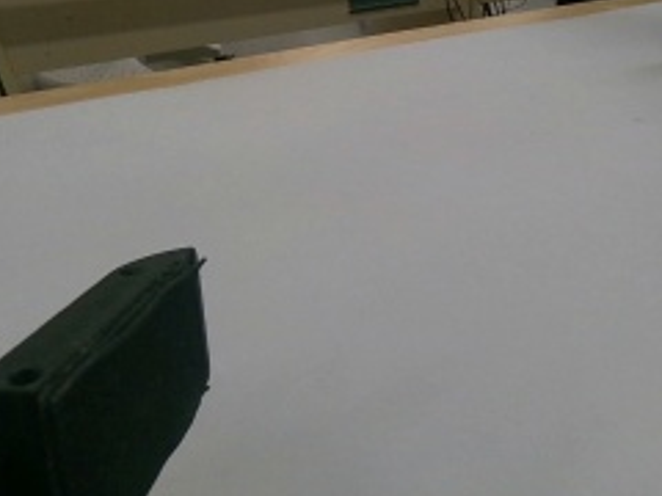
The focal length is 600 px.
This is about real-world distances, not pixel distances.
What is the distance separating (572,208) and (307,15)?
1377 millimetres

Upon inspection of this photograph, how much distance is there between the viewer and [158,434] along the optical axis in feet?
0.275

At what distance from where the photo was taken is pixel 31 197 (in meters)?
0.305

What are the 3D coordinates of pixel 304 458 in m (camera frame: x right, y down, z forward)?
(-0.007, 0.060, 0.172)

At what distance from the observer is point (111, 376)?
7.3cm

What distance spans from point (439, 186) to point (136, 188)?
5.83 inches

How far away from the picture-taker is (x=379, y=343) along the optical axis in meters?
0.206

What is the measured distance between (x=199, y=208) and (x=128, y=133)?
0.102 m

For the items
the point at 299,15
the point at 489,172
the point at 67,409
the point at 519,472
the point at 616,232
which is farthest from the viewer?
the point at 299,15

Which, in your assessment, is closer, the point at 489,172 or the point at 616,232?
the point at 616,232

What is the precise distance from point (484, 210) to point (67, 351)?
0.225 m

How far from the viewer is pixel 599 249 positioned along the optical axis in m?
0.239

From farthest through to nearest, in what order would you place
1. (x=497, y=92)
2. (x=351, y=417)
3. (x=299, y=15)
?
(x=299, y=15) → (x=497, y=92) → (x=351, y=417)

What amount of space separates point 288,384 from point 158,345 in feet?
0.382

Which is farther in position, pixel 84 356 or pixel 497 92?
pixel 497 92

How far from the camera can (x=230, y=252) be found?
256mm

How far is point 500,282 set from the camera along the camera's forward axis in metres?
0.227

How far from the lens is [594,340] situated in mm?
198

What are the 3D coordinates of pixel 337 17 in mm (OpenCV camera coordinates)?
(22, -596, 1546)

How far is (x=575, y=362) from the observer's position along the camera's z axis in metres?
0.191

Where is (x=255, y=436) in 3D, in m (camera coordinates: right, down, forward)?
(-0.021, 0.055, 0.180)

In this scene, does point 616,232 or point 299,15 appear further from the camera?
point 299,15

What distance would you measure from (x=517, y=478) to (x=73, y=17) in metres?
1.409
